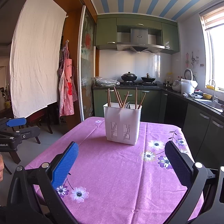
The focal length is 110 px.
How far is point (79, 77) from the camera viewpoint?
1.297 metres

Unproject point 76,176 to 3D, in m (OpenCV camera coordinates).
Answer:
(-0.113, 0.196, 0.273)

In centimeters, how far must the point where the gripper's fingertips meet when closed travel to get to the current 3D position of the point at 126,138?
30.2

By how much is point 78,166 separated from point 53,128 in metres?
2.066

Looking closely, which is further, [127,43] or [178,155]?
[127,43]

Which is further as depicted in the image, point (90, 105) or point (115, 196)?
point (90, 105)

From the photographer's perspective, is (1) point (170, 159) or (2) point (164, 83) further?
(2) point (164, 83)

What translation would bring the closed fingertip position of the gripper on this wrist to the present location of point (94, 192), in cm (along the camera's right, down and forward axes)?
(-6.2, 17.4, 9.2)

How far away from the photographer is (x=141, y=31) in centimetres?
165.7

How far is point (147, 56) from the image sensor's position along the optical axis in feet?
6.919

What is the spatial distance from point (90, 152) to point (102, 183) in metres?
0.152

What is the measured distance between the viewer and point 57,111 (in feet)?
7.138

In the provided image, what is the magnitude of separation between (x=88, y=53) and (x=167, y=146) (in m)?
1.847

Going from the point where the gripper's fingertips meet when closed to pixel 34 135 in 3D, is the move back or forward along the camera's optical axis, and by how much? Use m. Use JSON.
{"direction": "forward", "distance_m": 0.022}

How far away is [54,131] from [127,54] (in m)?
2.270

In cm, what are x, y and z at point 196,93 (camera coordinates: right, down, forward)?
(114.6, -26.8, 110.3)

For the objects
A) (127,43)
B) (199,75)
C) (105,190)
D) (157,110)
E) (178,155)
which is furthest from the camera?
(157,110)

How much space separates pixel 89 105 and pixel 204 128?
171.6 centimetres

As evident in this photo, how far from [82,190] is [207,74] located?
6.383 feet

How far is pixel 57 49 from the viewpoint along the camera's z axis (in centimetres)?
114.0

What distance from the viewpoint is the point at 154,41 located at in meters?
1.945

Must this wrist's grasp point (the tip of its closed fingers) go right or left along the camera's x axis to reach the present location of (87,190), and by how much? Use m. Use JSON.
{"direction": "left", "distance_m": 0.083}

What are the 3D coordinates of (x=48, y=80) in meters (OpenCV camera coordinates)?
(-0.774, -0.378, 1.071)

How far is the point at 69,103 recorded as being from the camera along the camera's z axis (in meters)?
1.344

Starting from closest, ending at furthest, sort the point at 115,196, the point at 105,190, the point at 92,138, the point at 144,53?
the point at 115,196 < the point at 105,190 < the point at 92,138 < the point at 144,53

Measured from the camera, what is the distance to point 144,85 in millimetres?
1955

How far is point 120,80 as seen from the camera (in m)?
2.309
